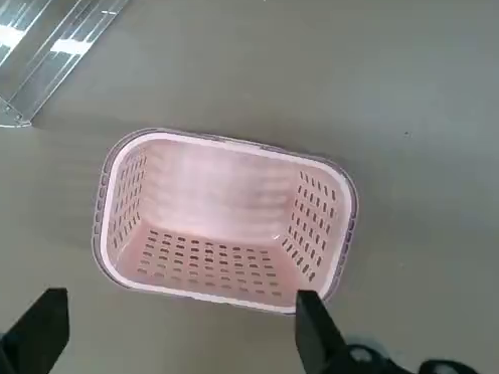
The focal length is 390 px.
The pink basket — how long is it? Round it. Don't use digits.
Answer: thirty centimetres
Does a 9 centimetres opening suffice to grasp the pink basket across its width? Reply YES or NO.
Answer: NO
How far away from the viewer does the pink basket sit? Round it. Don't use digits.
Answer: sixty-three centimetres
